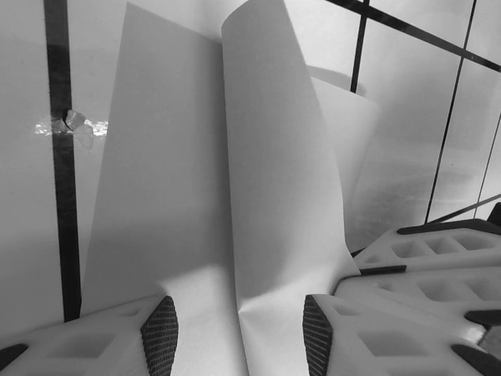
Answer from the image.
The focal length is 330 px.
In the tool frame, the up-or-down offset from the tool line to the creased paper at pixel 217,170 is 1.4 in up.
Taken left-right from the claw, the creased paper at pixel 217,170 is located 0.2 in left.
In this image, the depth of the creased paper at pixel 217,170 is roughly 3.6 in.
